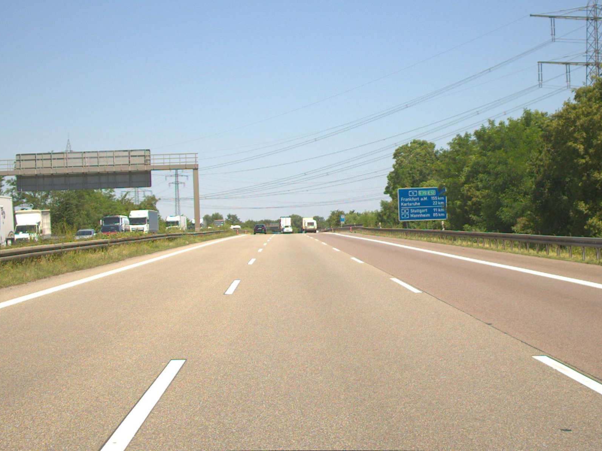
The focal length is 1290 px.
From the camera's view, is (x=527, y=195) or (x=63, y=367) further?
(x=527, y=195)

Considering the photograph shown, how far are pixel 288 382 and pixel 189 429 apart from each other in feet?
9.14

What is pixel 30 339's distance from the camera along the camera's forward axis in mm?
16446

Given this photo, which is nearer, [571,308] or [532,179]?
[571,308]

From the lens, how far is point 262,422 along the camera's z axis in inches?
376

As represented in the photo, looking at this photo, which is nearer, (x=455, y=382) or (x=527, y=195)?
(x=455, y=382)

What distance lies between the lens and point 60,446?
8.58 metres

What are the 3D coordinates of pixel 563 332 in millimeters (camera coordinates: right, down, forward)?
(3406, 1376, 16706)

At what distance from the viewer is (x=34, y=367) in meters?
13.3

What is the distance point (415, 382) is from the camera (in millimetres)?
11868

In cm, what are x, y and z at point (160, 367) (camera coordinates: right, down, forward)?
(-143, 144, 1317)

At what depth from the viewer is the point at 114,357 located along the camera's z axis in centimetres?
1408

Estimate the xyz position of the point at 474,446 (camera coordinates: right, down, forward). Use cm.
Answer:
(114, 145, 849)

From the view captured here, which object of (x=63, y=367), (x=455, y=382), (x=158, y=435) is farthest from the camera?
(x=63, y=367)

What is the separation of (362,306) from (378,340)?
5.79 m

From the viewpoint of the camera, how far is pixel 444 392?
11.1 metres

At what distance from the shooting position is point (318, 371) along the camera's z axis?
501 inches

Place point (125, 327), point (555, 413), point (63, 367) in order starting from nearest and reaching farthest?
1. point (555, 413)
2. point (63, 367)
3. point (125, 327)

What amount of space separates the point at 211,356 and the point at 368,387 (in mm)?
3103

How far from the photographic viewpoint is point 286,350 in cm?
1476

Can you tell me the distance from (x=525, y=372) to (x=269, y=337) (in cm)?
478

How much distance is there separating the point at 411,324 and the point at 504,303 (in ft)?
15.2

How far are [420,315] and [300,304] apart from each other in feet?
11.0
